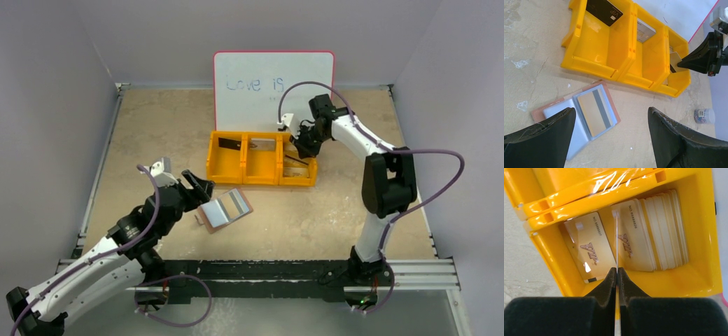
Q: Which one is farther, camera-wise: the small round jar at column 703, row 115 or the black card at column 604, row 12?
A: the small round jar
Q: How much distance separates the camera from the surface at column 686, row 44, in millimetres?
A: 465 millimetres
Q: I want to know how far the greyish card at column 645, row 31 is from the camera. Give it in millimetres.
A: 405 millimetres
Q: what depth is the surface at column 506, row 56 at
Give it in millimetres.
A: 241 millimetres
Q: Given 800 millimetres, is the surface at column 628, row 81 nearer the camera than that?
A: yes
